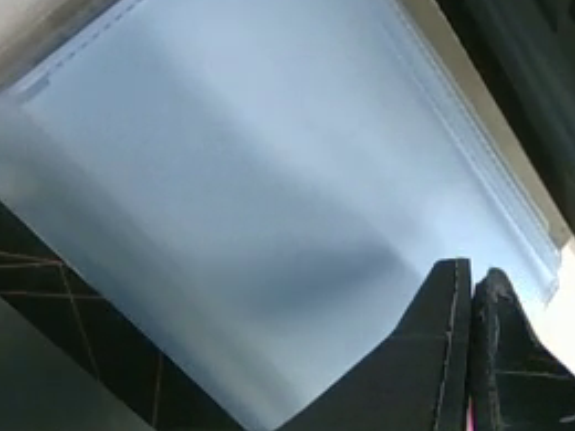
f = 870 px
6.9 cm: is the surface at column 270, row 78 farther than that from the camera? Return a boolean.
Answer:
true
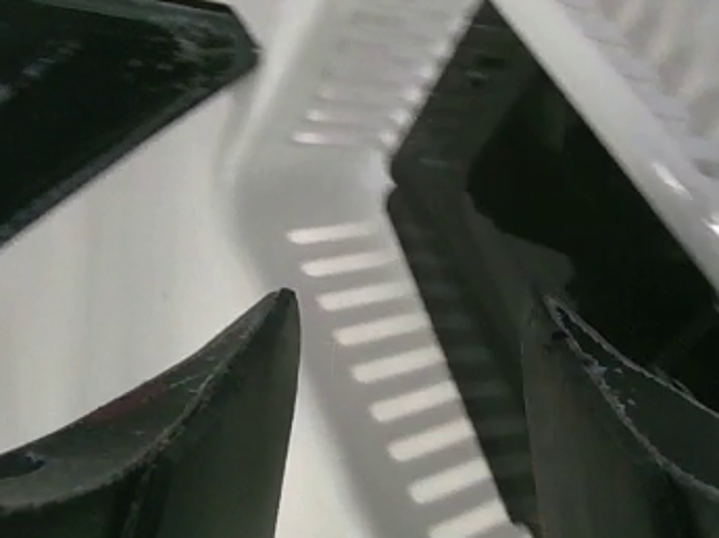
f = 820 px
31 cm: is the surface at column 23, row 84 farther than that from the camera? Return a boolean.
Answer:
false
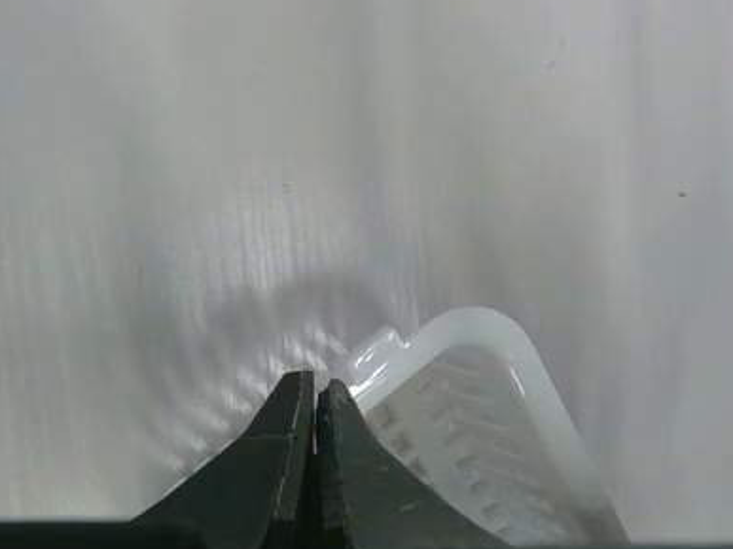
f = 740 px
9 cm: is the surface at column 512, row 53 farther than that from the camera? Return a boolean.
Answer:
true
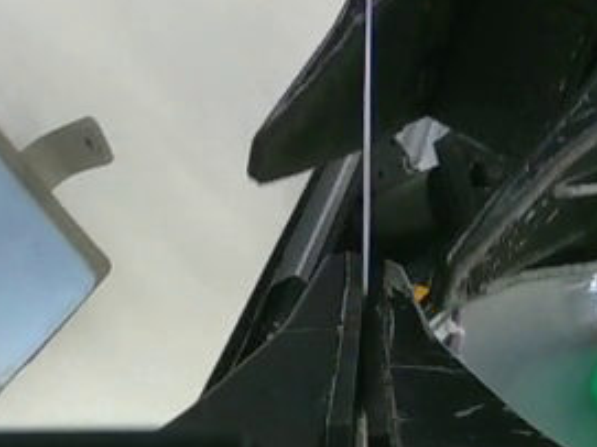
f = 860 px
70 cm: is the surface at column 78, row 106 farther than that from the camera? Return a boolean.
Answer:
false
